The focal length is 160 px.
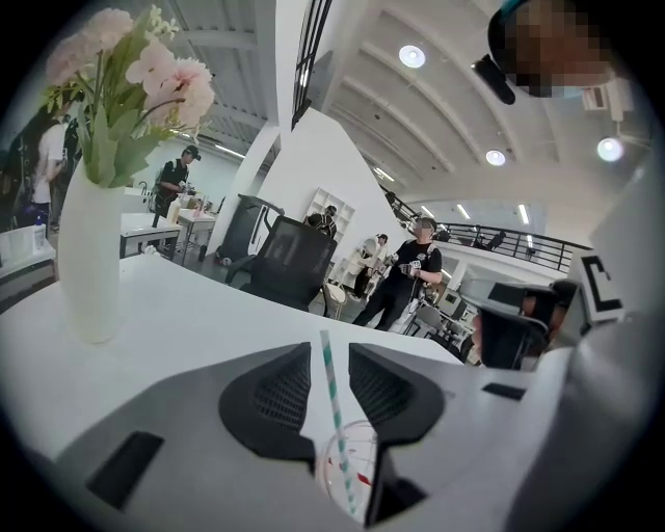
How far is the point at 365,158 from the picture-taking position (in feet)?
24.09

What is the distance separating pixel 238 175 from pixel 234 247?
4.124 feet

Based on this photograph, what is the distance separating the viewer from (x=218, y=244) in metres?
2.37

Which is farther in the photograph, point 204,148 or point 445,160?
point 445,160

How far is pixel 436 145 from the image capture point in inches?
187.54

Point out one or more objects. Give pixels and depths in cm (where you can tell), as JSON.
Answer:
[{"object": "black office chair", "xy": [286, 260], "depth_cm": 102.4}, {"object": "straw", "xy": [334, 401]}]

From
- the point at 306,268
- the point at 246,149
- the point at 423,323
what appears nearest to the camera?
the point at 306,268

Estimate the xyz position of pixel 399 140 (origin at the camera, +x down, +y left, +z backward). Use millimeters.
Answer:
(-5438, -2979, -5440)

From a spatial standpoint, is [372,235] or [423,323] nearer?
[423,323]

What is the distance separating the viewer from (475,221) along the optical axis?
670.7 centimetres

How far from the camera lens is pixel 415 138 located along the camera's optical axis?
4.90 meters

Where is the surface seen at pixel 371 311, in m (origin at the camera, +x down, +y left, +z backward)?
(0.510, -0.452, -1.686)

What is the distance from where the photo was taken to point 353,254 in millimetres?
4033

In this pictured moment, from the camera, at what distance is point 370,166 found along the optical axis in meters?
7.70

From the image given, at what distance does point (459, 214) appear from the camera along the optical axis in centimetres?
701.5

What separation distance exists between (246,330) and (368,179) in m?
4.23

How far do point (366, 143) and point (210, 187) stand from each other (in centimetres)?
727.3

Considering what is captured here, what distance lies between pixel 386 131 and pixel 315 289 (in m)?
7.60
